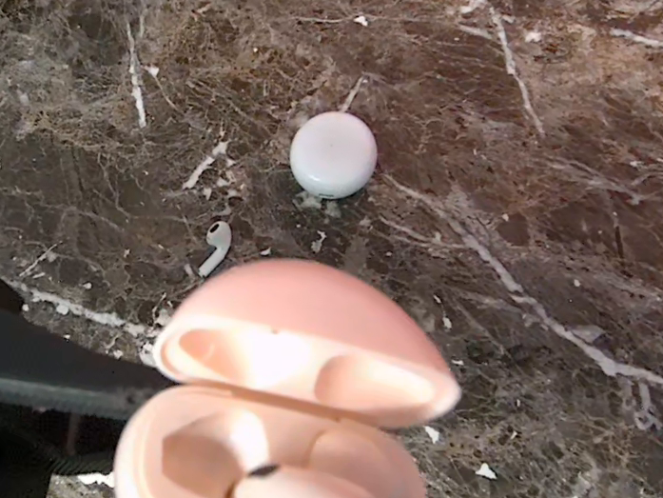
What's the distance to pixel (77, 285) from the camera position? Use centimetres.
~37.8 centimetres
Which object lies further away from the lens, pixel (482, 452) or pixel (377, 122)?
pixel (377, 122)
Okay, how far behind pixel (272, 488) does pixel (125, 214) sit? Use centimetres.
~29.7 centimetres
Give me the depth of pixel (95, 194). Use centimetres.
~39.8 centimetres
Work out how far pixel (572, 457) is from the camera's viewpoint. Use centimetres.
~34.3 centimetres
